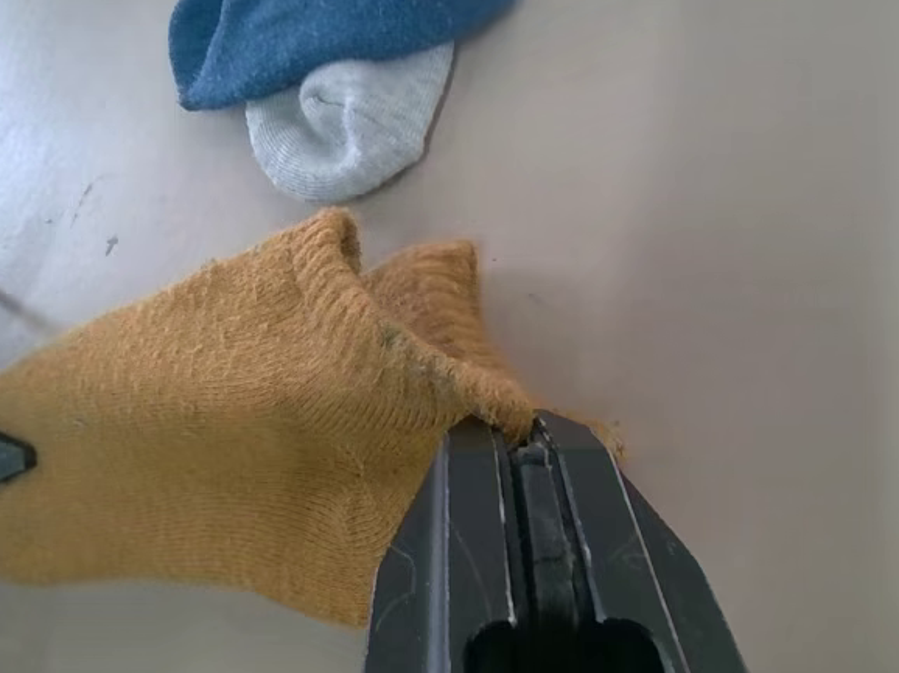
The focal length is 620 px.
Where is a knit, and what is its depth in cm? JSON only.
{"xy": [241, 48], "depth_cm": 21.6}
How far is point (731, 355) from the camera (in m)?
0.13
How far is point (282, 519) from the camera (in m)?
0.14
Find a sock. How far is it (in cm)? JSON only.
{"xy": [335, 135], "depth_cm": 19.5}
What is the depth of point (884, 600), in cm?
11.1
